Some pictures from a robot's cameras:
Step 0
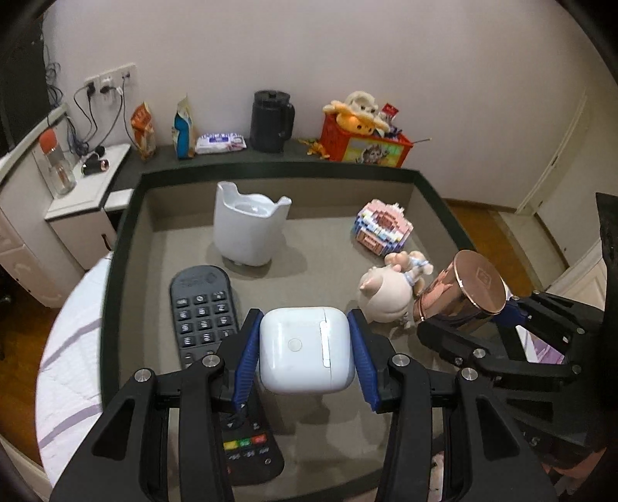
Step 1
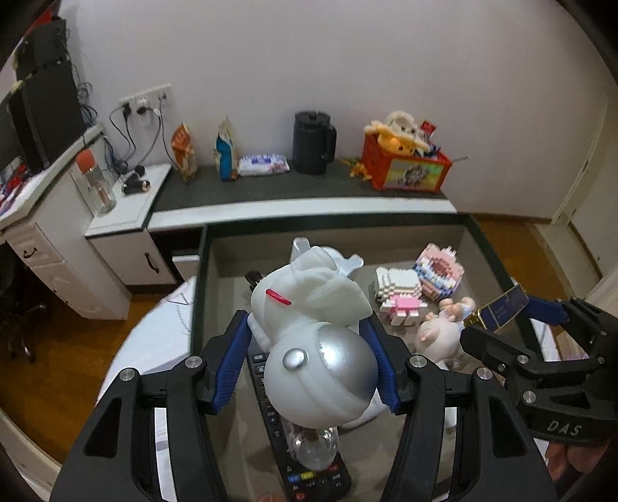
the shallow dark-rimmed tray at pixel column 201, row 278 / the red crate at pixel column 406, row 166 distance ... 83.9 cm.
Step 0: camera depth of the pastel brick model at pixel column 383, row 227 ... 20.8 cm.
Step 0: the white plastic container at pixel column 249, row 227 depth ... 15.8 cm.
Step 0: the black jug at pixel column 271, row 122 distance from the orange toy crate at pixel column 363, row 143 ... 34.3 cm.
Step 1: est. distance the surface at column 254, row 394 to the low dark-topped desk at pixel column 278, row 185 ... 76.5 cm.
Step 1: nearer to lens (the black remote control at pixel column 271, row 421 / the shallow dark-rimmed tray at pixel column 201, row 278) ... The black remote control.
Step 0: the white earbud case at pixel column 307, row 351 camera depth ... 9.5 cm.
